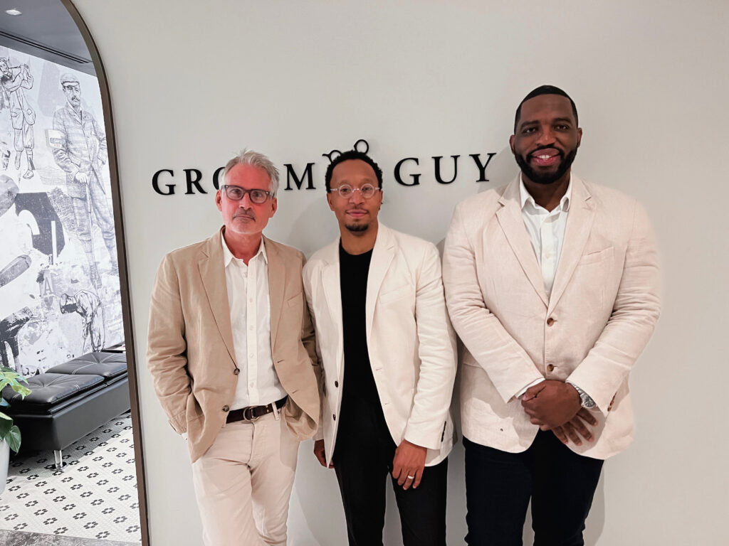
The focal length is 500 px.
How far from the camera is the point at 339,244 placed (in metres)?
1.95

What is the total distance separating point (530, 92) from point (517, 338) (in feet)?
3.28

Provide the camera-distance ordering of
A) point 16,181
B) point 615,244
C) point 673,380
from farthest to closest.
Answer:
1. point 16,181
2. point 673,380
3. point 615,244

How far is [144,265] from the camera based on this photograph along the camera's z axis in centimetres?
244

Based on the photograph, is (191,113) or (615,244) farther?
(191,113)

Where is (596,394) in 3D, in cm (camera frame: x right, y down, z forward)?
(76, 40, 161)

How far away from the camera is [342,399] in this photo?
6.27ft

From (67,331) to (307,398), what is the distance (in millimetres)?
4231

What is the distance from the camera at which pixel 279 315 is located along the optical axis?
1.86 metres

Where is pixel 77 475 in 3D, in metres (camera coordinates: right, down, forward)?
(-2.16, 1.52, 3.72)

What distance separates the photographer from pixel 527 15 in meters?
1.93

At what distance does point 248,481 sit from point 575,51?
2.12 m

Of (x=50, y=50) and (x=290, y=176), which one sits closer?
(x=290, y=176)

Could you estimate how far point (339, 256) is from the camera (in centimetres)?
192

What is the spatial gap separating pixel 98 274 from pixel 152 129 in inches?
148

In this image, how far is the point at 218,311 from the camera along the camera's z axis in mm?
1820

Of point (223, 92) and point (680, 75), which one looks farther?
point (223, 92)

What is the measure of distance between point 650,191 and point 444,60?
3.20 feet

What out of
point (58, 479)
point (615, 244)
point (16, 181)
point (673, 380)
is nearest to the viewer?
point (615, 244)

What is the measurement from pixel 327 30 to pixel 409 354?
139cm

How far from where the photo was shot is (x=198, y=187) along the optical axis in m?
2.32

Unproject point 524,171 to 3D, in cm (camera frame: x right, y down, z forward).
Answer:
(55, -35, 171)

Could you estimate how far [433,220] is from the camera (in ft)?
7.02
